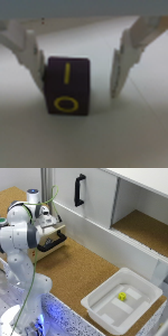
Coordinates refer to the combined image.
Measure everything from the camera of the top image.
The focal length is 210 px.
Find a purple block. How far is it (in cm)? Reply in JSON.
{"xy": [68, 87], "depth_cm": 14.1}
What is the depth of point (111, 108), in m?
0.178
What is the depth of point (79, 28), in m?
0.239
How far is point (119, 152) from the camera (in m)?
0.156
